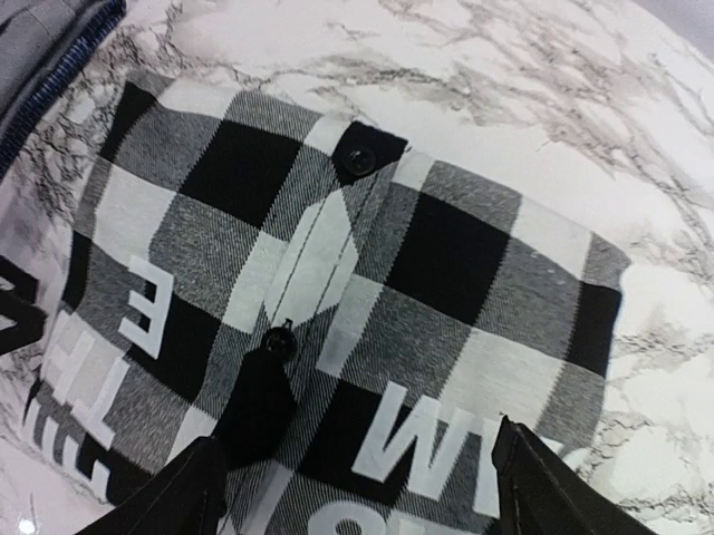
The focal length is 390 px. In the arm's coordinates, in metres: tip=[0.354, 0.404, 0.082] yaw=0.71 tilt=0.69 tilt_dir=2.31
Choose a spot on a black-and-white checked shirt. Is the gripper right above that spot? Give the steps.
Black-and-white checked shirt: pixel (450, 307)
Going straight down, the gripper lands at: (353, 435)
Offset right in the picture ~ 0.035 m
Offset up in the picture ~ 0.045 m
Picture right, in the arm's axes = (cos(yaw), sin(yaw)) = (cos(0.71), sin(0.71)) = (0.758, 0.652)
Picture up, in the arm's axes = (-sin(yaw), cos(yaw)) = (-0.652, 0.758)
Move = offset right * picture right + offset up * picture up = 0.035 * (0.758, 0.652) + 0.045 * (-0.652, 0.758) = (-0.003, 0.057) m
Goal = tip + move = (0.354, 0.404) + (-0.003, 0.057) = (0.351, 0.461) m
Length of the move = sqrt((-0.003)**2 + 0.057**2) = 0.057 m
Lined up (within 0.02 m)? 0.057 >= 0.02, so no
